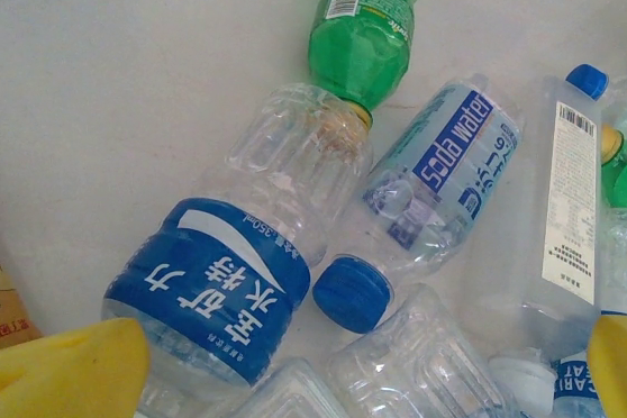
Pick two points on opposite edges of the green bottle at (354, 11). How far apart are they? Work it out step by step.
Actual size ≈ 5.8 cm
Opposite edges: (319, 1), (414, 29)
Size in pixels = √((414 - 319)² + (29 - 1)²) = 99 px
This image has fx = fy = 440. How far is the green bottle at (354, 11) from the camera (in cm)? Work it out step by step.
Distance from the camera = focal length × actual size / size in pixels = 440 × 5.8 / 99 = 25.8 cm
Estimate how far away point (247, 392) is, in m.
0.153
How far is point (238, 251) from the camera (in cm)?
15.0
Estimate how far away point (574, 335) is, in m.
0.209
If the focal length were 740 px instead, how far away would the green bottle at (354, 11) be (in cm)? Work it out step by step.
Distance from the camera = focal length × actual size / size in pixels = 740 × 5.8 / 99 = 43.4 cm
